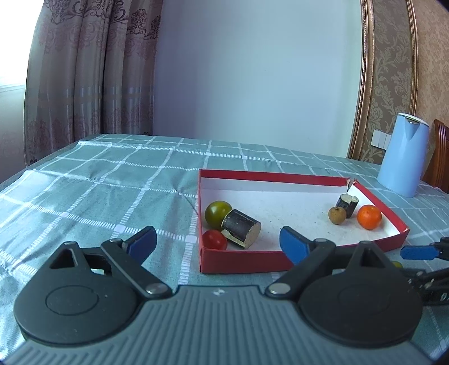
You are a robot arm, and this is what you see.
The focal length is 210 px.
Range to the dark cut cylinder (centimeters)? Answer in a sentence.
The dark cut cylinder is at a depth of 21.1 centimetres.
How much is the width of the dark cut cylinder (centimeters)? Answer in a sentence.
A gripper closing on the dark cut cylinder needs an opening of about 4.3 centimetres.
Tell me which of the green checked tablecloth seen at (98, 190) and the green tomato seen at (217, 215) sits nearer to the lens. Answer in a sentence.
Of the two, the green checked tablecloth and the green tomato seen at (217, 215), the one nearest the camera is the green tomato.
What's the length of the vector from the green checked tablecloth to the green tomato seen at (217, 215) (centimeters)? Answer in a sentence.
distance from the green checked tablecloth to the green tomato seen at (217, 215) is roughly 20.1 centimetres
